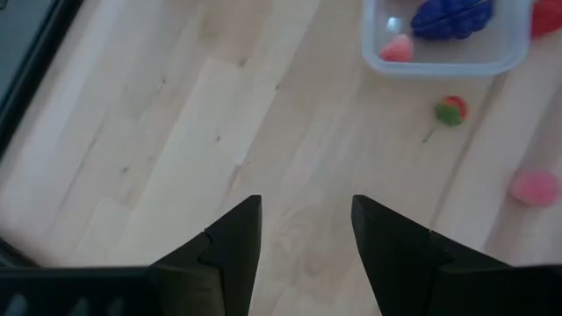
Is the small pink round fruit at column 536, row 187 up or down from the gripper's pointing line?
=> down
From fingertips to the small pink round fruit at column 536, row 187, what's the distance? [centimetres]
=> 22.7
